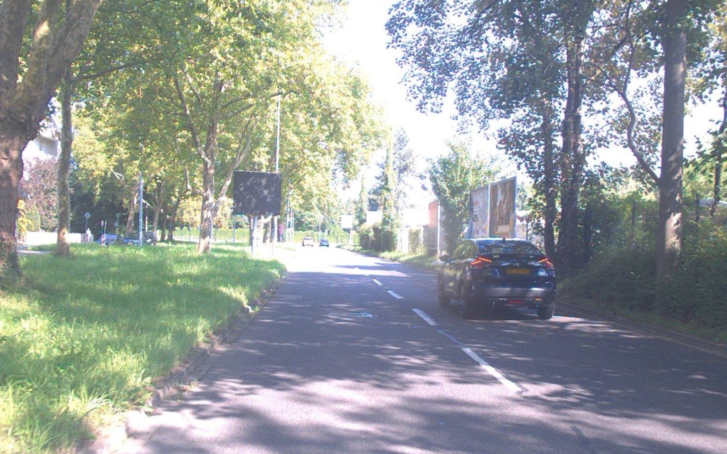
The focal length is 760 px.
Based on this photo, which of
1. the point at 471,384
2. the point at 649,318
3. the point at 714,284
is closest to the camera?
the point at 471,384

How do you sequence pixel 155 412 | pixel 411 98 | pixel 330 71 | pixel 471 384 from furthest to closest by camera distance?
pixel 330 71 > pixel 411 98 > pixel 471 384 > pixel 155 412

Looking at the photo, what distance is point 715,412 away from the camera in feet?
22.2

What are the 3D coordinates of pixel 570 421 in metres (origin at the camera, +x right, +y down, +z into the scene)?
(1.71, 1.54, 6.33)

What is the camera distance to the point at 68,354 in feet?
22.9

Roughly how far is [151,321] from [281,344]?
1865 millimetres

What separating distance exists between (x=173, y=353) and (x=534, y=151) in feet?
45.0

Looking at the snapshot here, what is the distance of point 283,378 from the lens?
8.04m

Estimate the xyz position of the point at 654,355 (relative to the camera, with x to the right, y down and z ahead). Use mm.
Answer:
(3735, 1570, 9810)

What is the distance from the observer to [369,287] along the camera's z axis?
76.1 ft

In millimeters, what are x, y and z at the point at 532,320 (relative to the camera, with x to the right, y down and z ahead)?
(3090, 1637, 13971)

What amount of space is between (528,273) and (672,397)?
6206 millimetres

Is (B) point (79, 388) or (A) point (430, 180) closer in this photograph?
(B) point (79, 388)

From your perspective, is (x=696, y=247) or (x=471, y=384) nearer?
(x=471, y=384)

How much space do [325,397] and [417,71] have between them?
16.8 metres

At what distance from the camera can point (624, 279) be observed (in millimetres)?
15673

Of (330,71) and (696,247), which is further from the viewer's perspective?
(330,71)

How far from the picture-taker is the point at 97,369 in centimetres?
669

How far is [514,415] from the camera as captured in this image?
6.48m

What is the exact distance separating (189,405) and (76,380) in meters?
1.04

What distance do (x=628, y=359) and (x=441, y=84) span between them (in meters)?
14.8

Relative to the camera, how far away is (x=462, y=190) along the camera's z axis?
35550 millimetres

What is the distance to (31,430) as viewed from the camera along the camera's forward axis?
4.84 meters
